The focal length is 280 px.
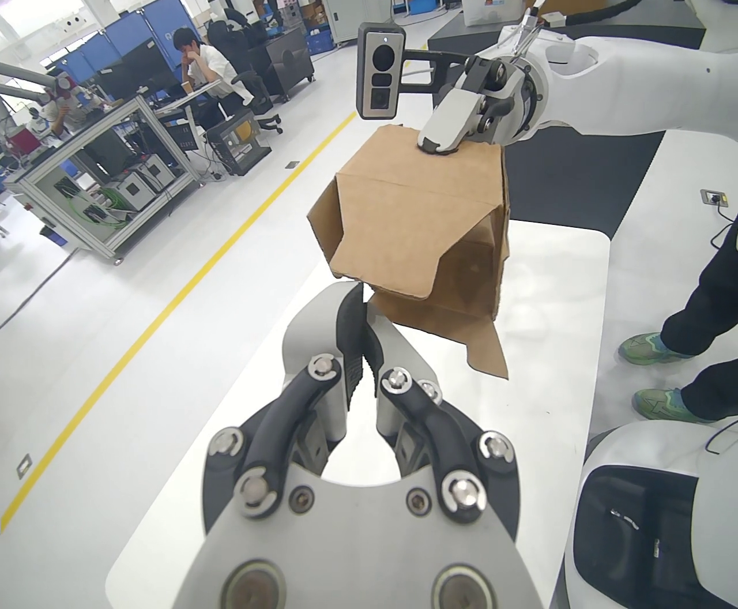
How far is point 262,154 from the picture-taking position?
278.9cm

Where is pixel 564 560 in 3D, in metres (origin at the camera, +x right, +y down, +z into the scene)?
(0.469, 0.578, 0.567)

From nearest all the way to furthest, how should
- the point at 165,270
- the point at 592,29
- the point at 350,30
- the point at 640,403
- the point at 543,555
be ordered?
the point at 543,555
the point at 592,29
the point at 640,403
the point at 165,270
the point at 350,30

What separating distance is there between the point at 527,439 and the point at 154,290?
2.44 metres

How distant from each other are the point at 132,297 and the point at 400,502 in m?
2.67

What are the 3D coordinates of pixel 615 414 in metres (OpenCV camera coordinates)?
(0.890, 0.371, 0.898)

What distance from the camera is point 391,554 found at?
5.7cm

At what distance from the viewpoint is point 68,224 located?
2027 millimetres

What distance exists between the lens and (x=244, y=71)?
113.49 inches

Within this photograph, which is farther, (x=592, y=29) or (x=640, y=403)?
(x=640, y=403)

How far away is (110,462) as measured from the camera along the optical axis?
52.31 inches

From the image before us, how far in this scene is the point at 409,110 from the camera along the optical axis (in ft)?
8.52

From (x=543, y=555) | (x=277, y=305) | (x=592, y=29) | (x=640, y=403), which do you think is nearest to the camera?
(x=543, y=555)

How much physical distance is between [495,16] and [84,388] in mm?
2772

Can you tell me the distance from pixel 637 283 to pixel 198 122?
363.7 centimetres

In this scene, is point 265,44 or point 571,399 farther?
point 265,44

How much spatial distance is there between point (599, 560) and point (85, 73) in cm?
952.3

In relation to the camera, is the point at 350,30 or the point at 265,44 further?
the point at 350,30

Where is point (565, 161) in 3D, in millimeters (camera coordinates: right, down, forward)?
(719, -510, 918)

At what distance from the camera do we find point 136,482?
4.074 feet

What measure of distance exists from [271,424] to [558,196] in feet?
4.40

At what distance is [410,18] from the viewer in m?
5.01

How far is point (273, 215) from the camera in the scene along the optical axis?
7.055 feet
